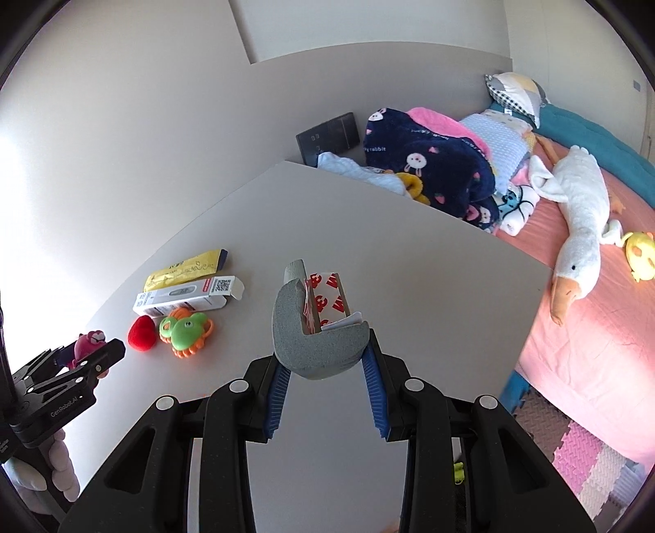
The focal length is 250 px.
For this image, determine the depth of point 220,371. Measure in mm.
208 millimeters
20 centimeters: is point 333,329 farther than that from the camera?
no
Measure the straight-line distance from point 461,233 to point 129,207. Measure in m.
0.486 meters
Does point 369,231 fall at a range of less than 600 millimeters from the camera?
yes
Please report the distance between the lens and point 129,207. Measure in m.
0.309 meters
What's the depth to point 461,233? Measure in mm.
248 millimeters
